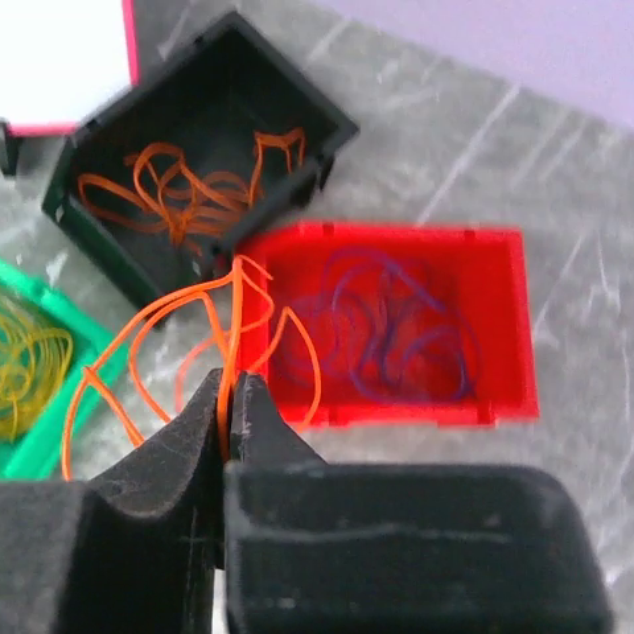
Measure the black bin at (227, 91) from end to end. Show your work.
Actual size ≈ 18.3 cm
Endpoints: (84, 250), (304, 77)
Apparent size = √((304 − 84)² + (250 − 77)²) = 280 px
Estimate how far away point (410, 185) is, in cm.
44.6
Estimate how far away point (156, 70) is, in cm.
36.3
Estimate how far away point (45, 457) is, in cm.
35.5
